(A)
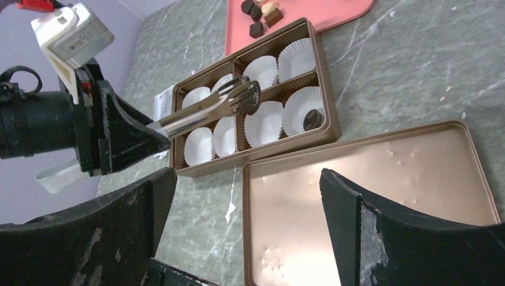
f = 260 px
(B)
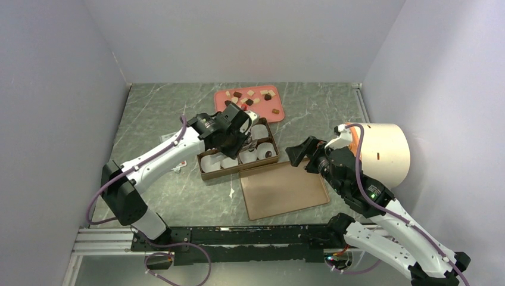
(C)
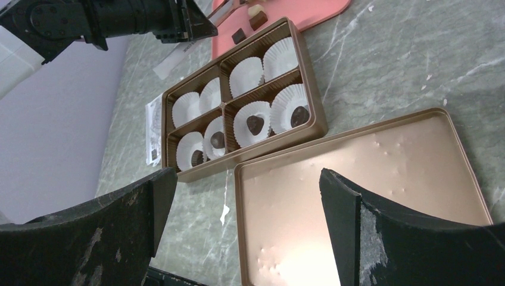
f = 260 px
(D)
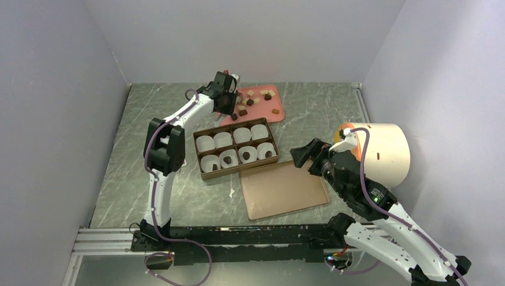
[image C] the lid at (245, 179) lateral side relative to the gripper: left
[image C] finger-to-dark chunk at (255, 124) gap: 32 cm
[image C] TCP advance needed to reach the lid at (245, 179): 16 cm
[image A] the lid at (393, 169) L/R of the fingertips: right
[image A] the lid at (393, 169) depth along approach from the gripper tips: 11 cm
